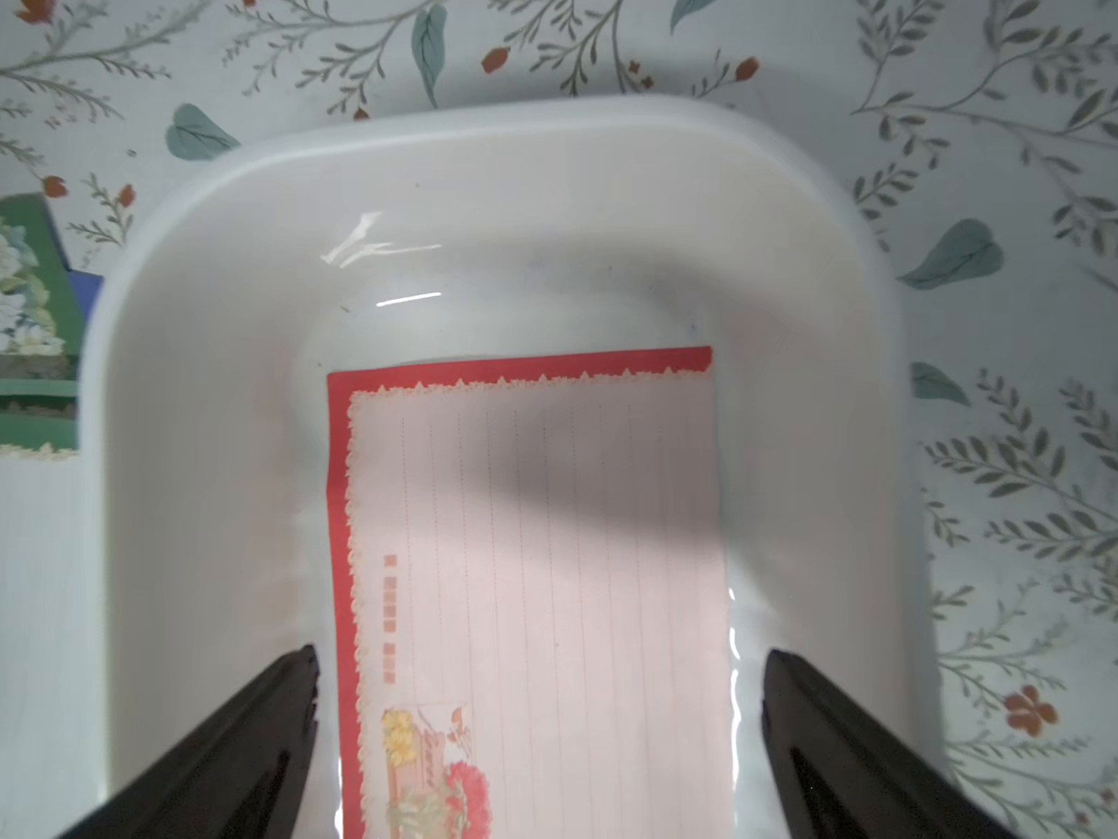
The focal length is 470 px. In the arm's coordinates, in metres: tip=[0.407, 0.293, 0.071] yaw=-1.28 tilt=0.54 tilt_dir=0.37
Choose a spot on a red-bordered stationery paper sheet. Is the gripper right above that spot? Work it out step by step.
Red-bordered stationery paper sheet: pixel (530, 592)
Where the gripper would land: (556, 597)
Error right in the image ≈ -0.008 m
Error up in the image ≈ 0.001 m
Image right, in the arm's axes = (cos(yaw), sin(yaw)) = (cos(-1.28), sin(-1.28)) = (0.287, -0.958)
Image up, in the arm's axes = (-sin(yaw), cos(yaw)) = (0.958, 0.287)
Move = error right · image right + error up · image up = -0.008 · (0.287, -0.958) + 0.001 · (0.958, 0.287) = (-0.001, 0.008) m
New position = tip + move = (0.407, 0.293) + (-0.001, 0.008) = (0.406, 0.301) m
Distance to move = √((-0.001)² + 0.008²) = 0.008 m
Lined up (within 0.02 m)? 0.008 < 0.02, so yes
